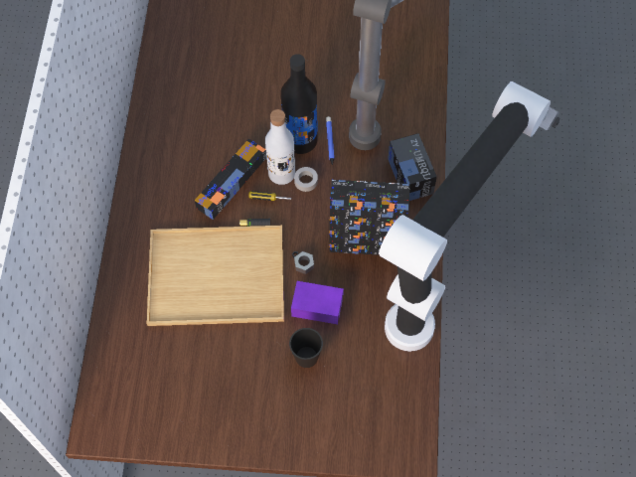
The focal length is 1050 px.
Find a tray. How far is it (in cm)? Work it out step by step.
Position in the image: (216, 275)
Opposite edges: (150, 277), (283, 273)
Apparent size = √((283 − 150)² + (277 − 273)²) = 133 px
Physical size ≈ 28.0 cm
Depth = focal length × physical size / apparent size = 1050 × 28.0 / 133 = 221.1 cm
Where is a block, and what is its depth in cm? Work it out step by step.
Position in the image: (317, 302)
Opposite edges: (293, 298), (339, 306)
Apparent size = √((339 − 293)² + (306 − 298)²) = 47 px
Physical size ≈ 9.5 cm
Depth = focal length × physical size / apparent size = 1050 × 9.5 / 47 = 212.2 cm
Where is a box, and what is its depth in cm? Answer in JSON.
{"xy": [365, 214], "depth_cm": 207.6}
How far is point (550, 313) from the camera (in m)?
2.871
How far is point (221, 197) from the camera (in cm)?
226.0
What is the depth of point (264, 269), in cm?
222.4
